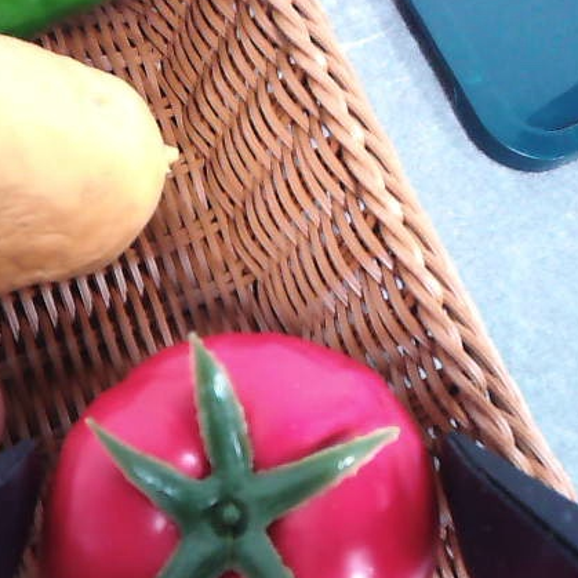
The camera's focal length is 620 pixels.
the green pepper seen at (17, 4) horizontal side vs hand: left
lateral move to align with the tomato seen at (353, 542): right by 0.018 m
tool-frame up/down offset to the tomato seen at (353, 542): down by 0.007 m
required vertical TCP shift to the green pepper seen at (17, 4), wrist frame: up by 0.087 m
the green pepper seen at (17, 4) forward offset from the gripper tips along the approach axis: 0.085 m
